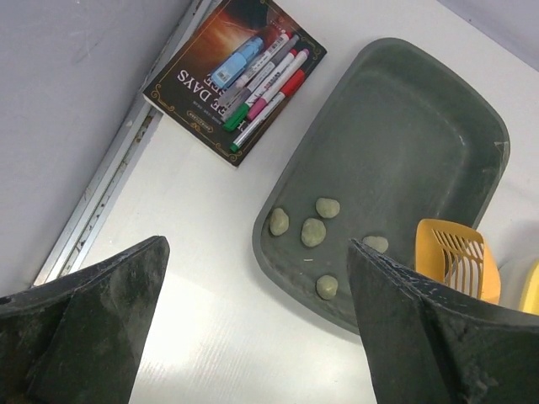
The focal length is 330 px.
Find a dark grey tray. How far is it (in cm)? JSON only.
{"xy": [405, 145], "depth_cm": 48.2}
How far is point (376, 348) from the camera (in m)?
0.12
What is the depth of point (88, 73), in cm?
29.2
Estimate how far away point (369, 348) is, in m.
0.13
